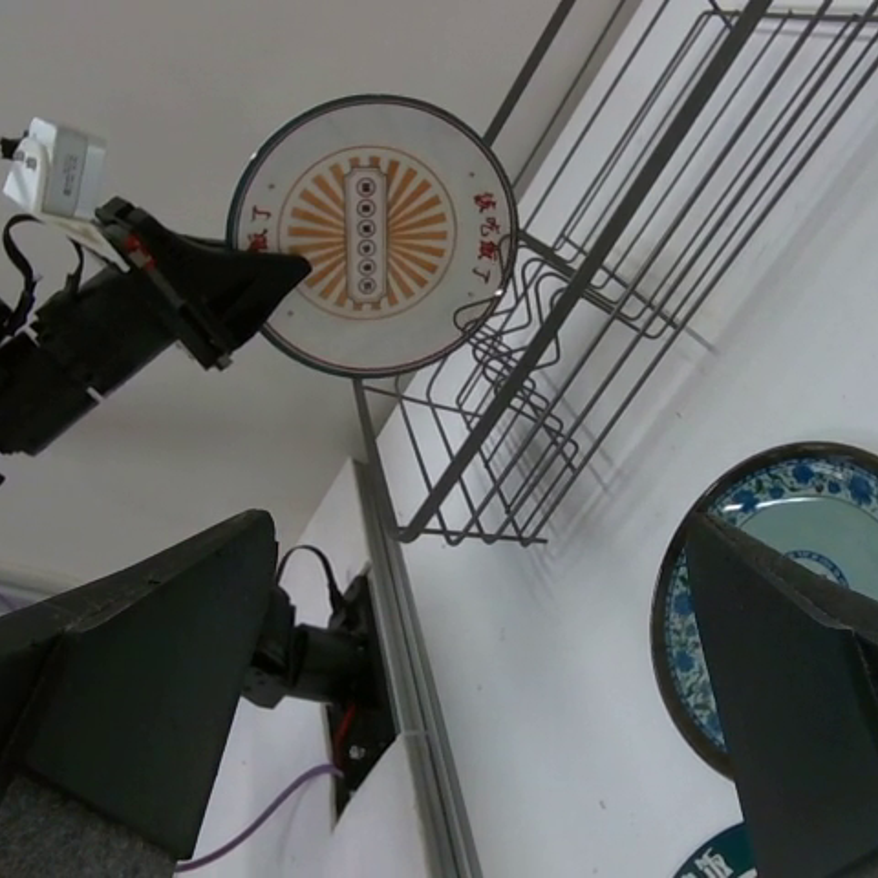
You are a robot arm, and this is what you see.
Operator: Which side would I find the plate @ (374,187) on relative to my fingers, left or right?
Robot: left
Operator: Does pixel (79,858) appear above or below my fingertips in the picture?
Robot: below
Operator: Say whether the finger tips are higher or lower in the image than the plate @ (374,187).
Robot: lower
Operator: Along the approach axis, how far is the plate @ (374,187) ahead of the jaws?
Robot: 34.7 cm
